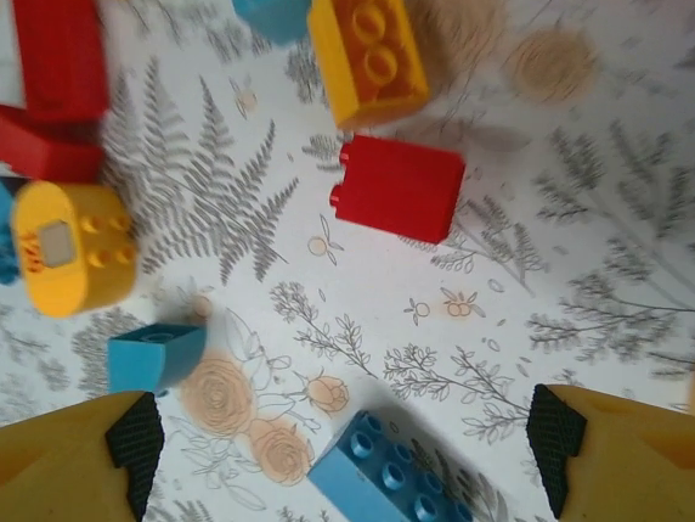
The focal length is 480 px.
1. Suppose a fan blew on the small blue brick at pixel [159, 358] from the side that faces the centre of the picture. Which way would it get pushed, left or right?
left
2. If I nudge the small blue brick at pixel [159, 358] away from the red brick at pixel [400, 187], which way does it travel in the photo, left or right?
left
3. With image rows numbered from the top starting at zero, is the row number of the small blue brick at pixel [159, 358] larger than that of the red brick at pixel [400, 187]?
yes
